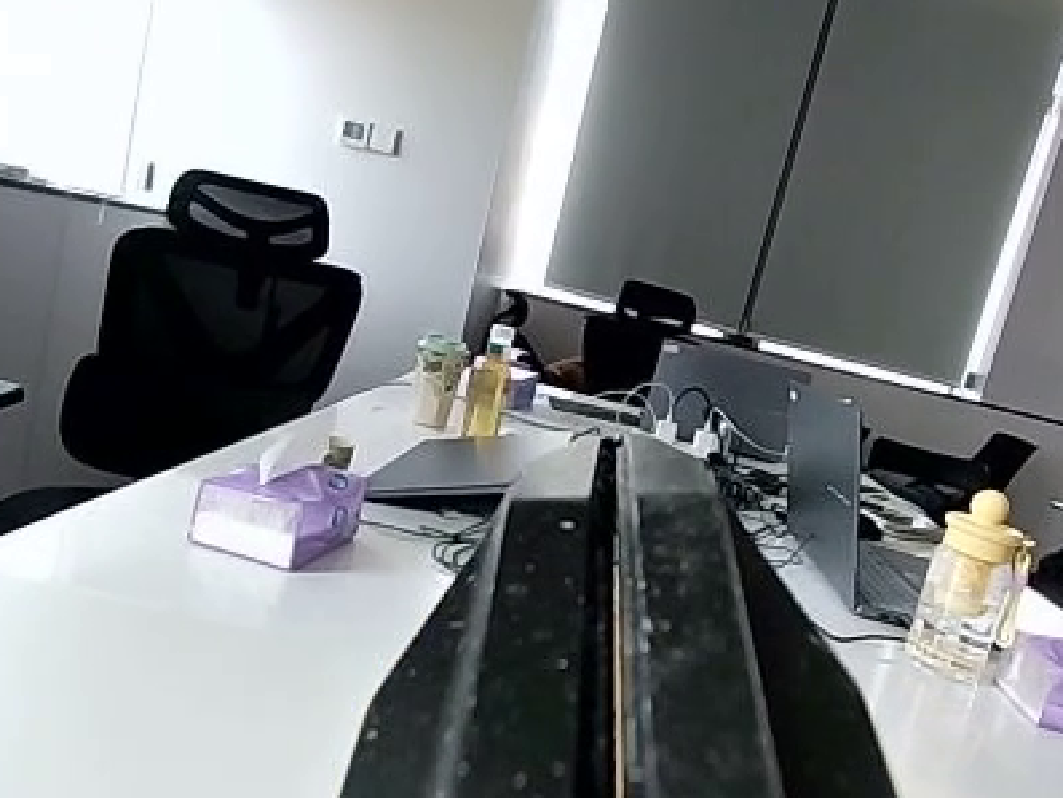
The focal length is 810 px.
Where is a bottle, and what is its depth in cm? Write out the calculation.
Pixel: (978, 569)
Edge pixels: (948, 676), (1002, 493)
Size in the image = √((1002 - 948)² + (676 - 493)²) = 191 px
Real size ≈ 18.5 cm
Distance from the camera = focal length × real size / size in the image = 810 × 18.5 / 191 = 78.5 cm
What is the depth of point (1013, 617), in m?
0.804
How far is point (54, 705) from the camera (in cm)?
44.0
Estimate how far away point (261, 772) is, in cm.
42.9
